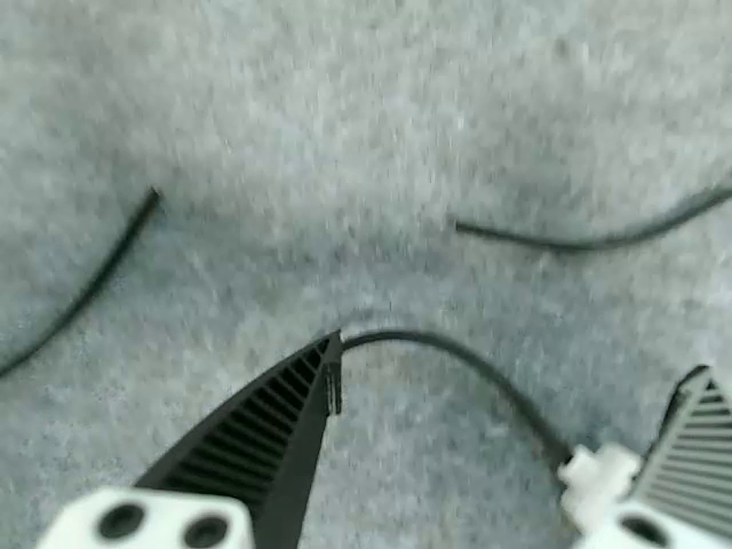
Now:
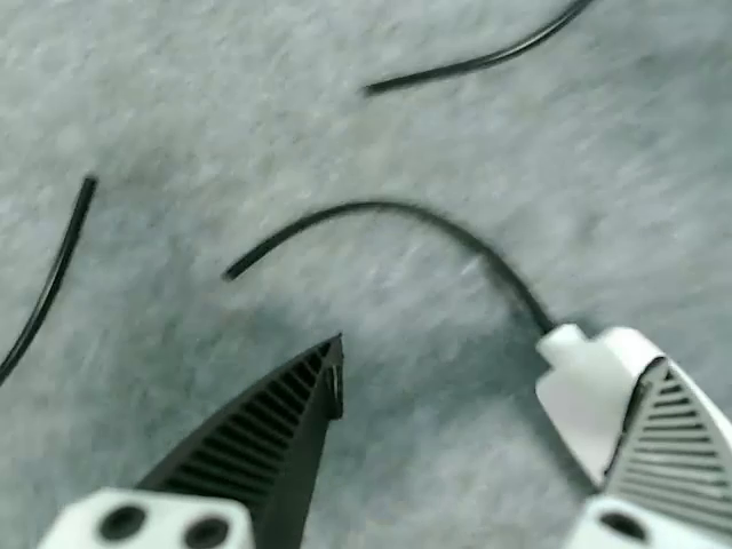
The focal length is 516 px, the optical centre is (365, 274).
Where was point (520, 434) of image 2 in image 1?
out of view
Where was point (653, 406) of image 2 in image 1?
on the gripper
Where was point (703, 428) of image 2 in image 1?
on the gripper
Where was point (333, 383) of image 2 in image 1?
on the gripper
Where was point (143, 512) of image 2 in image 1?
on the gripper
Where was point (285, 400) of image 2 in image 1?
on the gripper
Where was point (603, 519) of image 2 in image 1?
on the gripper
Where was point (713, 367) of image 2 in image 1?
out of view
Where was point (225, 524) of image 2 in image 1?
on the gripper
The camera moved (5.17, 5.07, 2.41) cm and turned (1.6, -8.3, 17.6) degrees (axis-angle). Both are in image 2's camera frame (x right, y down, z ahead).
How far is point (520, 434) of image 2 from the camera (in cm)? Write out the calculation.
In image 1: out of view, so can't triangulate
Depth by eye ≈ 16.0 cm
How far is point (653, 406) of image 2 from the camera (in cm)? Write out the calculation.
In image 1: it moves with the camera, so can't triangulate
Depth by eye ≈ 10.0 cm
